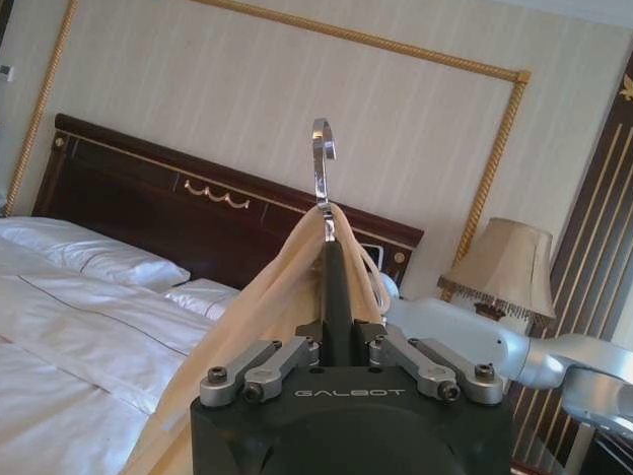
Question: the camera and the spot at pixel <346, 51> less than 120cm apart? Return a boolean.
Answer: false

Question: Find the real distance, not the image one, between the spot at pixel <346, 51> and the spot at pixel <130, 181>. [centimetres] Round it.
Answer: 125

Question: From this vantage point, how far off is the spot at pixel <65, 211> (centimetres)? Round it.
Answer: 209

